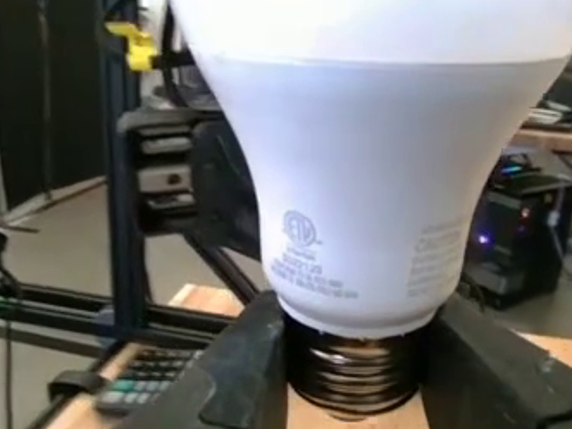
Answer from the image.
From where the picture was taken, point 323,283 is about 82 millimeters away.
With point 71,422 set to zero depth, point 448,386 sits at -472 millimeters.
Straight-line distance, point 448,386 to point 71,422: 560 millimeters.
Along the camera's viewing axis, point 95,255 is 2676 millimeters out.
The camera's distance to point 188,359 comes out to 630 millimeters.
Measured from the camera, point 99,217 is 3187 millimeters away.
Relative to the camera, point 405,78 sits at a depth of 62 millimeters.
